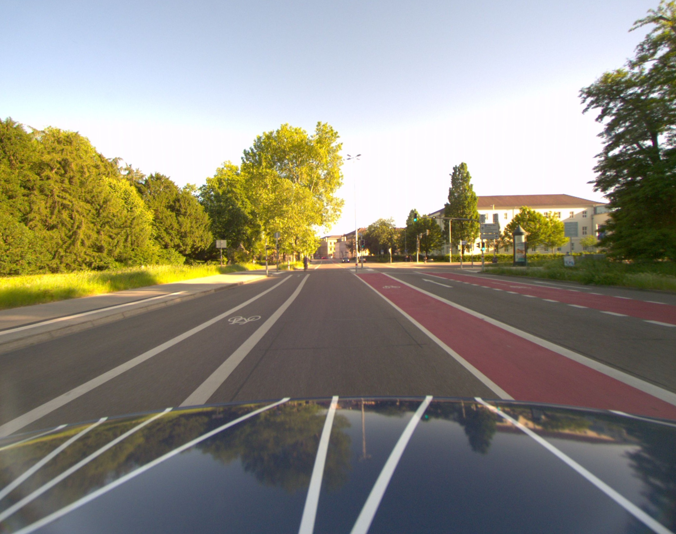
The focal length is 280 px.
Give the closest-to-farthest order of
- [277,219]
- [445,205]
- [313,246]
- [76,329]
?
[76,329] < [277,219] < [313,246] < [445,205]

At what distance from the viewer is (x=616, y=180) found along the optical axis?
21.4 meters

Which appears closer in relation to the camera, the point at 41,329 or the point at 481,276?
the point at 41,329

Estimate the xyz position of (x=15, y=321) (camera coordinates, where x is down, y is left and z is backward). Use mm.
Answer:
(1496, 8831, -7570)

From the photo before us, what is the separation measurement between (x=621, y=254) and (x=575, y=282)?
280 inches

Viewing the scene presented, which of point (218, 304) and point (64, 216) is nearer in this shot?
point (218, 304)

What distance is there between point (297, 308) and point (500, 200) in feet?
260

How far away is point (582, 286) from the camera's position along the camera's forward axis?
580 inches

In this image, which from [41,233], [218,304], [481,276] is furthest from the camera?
[41,233]

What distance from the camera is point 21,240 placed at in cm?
2357

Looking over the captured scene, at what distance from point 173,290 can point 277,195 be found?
33.9 metres

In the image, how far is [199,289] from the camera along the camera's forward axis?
1481 centimetres

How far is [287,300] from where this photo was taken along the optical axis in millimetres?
10855

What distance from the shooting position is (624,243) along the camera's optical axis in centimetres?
1918

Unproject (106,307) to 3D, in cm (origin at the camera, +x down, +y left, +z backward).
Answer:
(140, 796, -952)

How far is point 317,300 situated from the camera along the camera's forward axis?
34.9ft

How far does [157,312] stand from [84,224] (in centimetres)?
3034

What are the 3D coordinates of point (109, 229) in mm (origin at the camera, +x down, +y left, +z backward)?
(-4418, 26950, -32280)

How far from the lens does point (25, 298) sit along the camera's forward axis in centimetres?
996

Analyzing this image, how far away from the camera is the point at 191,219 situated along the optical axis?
45.3 meters

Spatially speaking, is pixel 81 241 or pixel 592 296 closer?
pixel 592 296

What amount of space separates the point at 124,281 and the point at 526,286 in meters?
21.0

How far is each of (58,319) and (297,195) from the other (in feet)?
128
